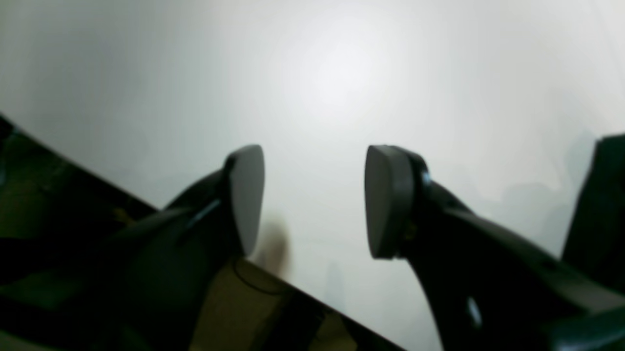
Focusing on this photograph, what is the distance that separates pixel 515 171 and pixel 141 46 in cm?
30.0

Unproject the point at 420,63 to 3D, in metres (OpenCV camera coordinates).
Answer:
(0.082, -0.092, 0.211)

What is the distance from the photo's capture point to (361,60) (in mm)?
200

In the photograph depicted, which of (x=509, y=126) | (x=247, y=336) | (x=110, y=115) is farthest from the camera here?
(x=247, y=336)

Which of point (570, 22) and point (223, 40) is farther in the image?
point (570, 22)

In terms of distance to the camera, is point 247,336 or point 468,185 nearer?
point 468,185

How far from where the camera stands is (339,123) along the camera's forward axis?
19.4 cm

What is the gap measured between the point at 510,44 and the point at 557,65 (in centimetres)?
5.6

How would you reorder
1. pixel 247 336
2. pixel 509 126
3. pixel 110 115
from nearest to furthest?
pixel 110 115
pixel 509 126
pixel 247 336

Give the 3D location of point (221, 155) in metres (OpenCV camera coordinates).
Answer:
(-0.064, -0.015, 0.177)

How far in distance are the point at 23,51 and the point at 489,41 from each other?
0.335 meters

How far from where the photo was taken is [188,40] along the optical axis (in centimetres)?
17.5

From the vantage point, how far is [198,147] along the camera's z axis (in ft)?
0.570

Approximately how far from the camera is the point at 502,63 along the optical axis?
0.229 meters

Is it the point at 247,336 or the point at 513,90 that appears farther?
the point at 247,336

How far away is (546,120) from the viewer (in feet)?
0.778

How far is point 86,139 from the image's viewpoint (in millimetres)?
160

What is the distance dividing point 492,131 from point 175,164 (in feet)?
0.814

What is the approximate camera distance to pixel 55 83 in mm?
158

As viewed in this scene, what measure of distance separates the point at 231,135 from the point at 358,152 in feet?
0.296

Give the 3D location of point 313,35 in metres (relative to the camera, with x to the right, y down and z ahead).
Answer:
(-0.003, -0.104, 0.193)

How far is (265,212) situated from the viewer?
18.1 centimetres

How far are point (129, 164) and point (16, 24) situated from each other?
0.348ft
